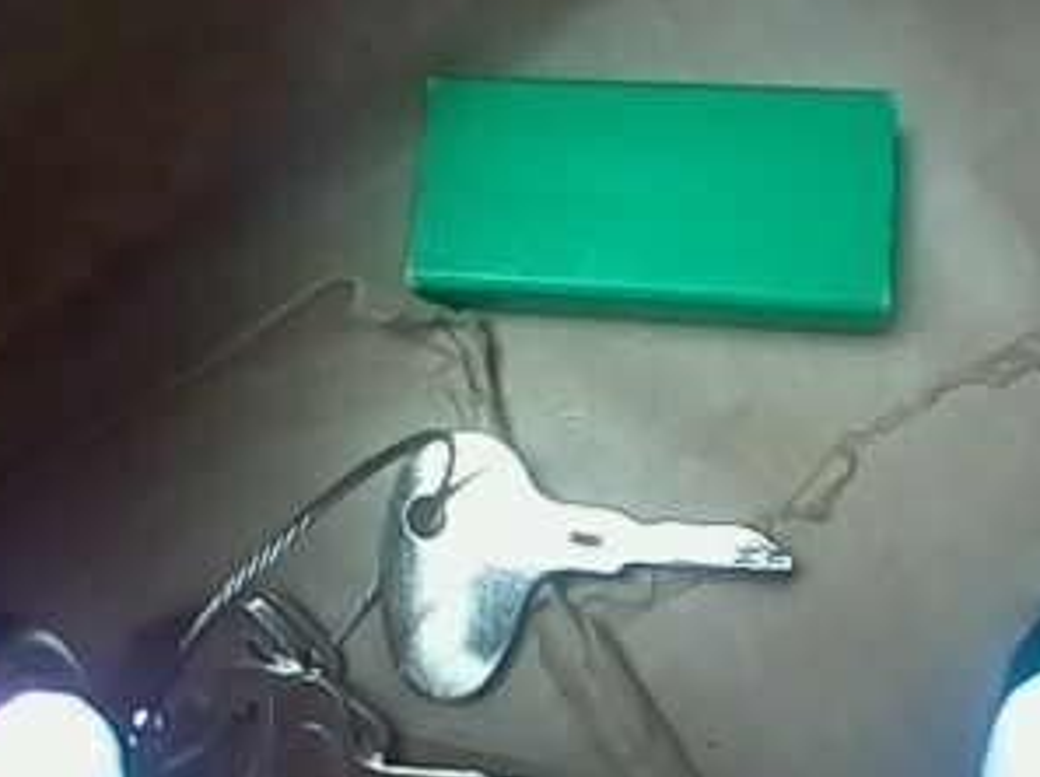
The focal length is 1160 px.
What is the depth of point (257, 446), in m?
0.16
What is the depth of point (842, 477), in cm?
14.6
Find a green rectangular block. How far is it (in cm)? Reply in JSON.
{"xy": [719, 204], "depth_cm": 14.4}
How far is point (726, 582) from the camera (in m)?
0.14
